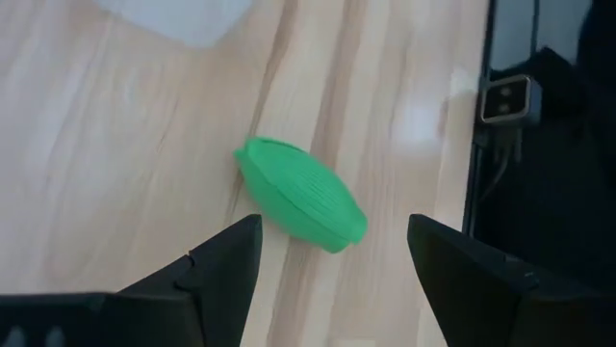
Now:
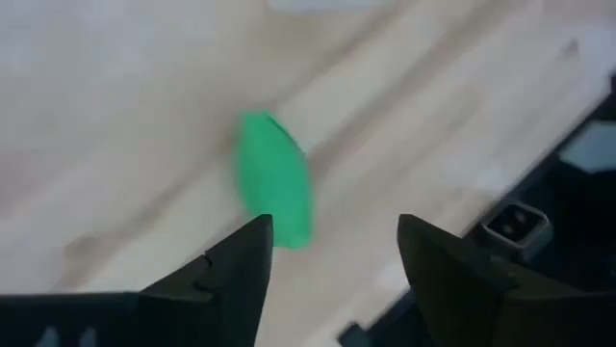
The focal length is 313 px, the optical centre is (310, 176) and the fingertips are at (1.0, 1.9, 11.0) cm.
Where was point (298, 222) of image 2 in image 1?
[348, 209]
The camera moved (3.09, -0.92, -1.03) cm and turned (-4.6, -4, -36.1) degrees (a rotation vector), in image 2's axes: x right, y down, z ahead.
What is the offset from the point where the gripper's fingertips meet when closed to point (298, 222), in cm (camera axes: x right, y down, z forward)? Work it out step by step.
Match in image 1: (348, 209)
Lens distortion: small
With the camera's turn undone = (348, 209) rotated by (4.6, 4, 36.1) degrees = (349, 208)
Disparity in x = 349 - 298 = 51 px
Pixels from centre = 349 - 310 = 39 px
Depth = (focal length × move right - pixels from centre × move ahead) / disparity = (313 × 3.09 - 39 × (-1.03)) / 51 = (967.17 - (-40.17)) / 51 = 1007.34 / 51 = 19.8 cm
Right of the camera = (x - centre x) × depth / focal length = (298 - 310) × 19.8 / 313 = -0.8 cm
Down from the camera = (y - centre y) × depth / focal length = (222 - 176) × 19.8 / 313 = 2.9 cm
Offset = (right, down, depth) - fingertips = (-0.8, 2.9, 19.8) - (1.0, 1.9, 11.0) = (-1.8, 1.0, 8.8) cm
If I closed now, would that point be between the fingertips? no
